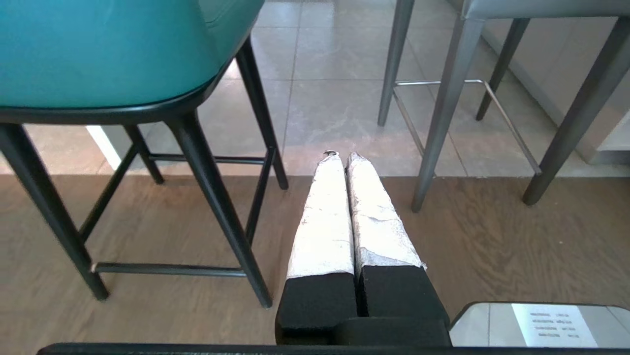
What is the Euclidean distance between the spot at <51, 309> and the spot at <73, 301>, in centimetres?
They're about 4.6 centimetres apart.

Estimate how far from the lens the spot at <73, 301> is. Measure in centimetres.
About 76.8 centimetres from the camera.

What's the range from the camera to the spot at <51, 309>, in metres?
Close to 0.755 metres.

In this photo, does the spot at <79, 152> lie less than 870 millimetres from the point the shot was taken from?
no

